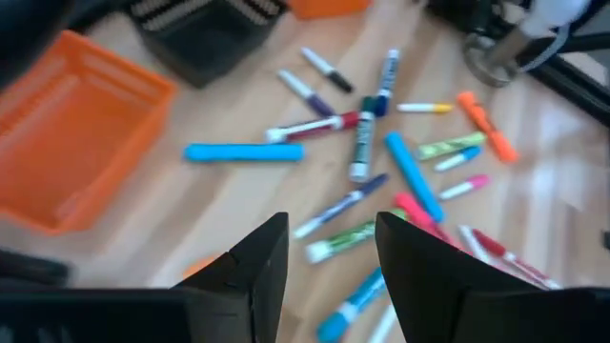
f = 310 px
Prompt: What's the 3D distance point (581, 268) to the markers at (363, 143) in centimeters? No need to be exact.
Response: 35 centimetres.

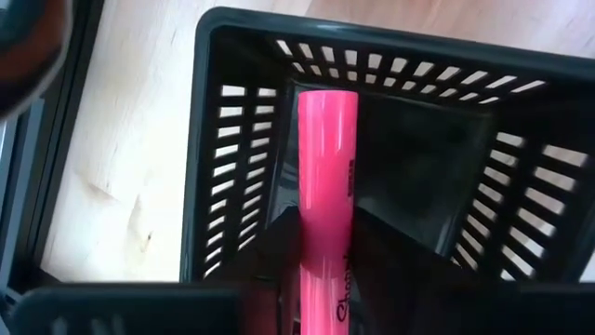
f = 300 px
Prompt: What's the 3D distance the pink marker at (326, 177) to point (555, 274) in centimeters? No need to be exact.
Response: 7 centimetres.

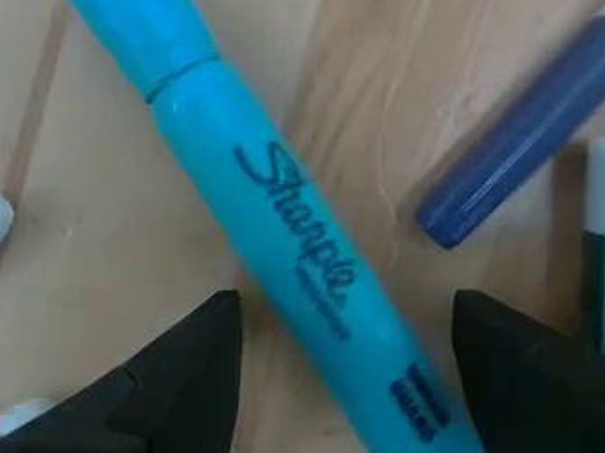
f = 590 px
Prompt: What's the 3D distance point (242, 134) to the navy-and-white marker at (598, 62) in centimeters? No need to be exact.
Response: 6 centimetres.

